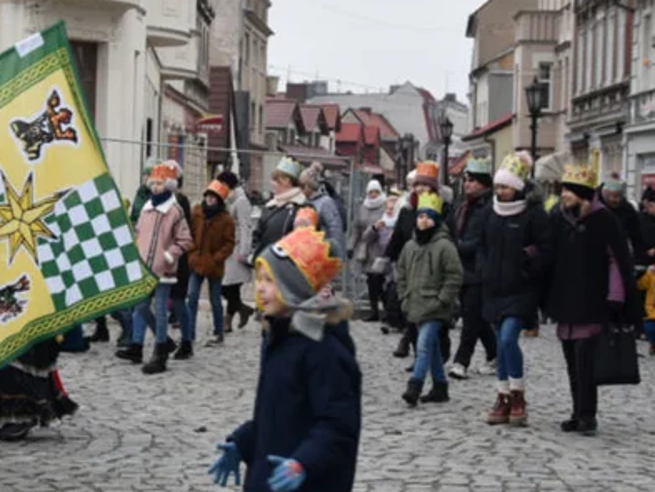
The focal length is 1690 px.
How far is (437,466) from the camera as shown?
9.98m

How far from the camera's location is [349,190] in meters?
25.1

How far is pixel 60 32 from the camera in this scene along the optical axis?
31.2 feet

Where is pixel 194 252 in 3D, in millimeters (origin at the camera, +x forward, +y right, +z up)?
(16560, -1314, -65)

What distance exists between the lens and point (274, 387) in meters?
5.47

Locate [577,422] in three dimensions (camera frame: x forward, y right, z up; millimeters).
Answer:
(11633, 1697, -1203)

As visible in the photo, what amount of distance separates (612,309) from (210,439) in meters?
3.61

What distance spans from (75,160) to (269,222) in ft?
18.5

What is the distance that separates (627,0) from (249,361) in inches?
1224

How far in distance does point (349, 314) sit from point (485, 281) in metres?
6.67

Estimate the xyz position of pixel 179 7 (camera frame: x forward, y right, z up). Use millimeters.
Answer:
(31319, -2765, 4439)

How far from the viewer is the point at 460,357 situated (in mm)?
14745

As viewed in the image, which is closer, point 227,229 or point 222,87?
point 227,229

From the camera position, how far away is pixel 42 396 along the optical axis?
10.4 meters

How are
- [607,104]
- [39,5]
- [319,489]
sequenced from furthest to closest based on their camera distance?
1. [607,104]
2. [39,5]
3. [319,489]

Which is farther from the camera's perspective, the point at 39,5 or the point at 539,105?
the point at 539,105

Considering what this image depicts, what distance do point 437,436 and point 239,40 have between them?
199ft

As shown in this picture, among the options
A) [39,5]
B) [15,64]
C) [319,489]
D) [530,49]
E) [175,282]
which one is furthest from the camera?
[530,49]

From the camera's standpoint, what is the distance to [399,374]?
15.3 metres

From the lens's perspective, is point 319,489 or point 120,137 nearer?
point 319,489

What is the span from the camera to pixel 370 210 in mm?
22644

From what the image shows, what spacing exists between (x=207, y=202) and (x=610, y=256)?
5.24 meters

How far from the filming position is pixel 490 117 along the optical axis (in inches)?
3031
